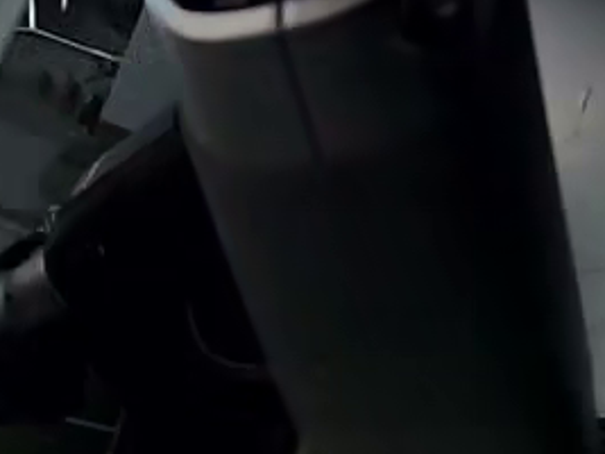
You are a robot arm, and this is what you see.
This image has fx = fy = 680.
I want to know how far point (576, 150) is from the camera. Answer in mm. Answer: 80 mm
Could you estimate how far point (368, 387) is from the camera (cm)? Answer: 7 cm
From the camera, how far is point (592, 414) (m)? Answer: 0.07 m
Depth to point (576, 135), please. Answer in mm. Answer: 80 mm
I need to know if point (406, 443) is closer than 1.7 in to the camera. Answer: No
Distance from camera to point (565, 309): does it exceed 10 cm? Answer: No
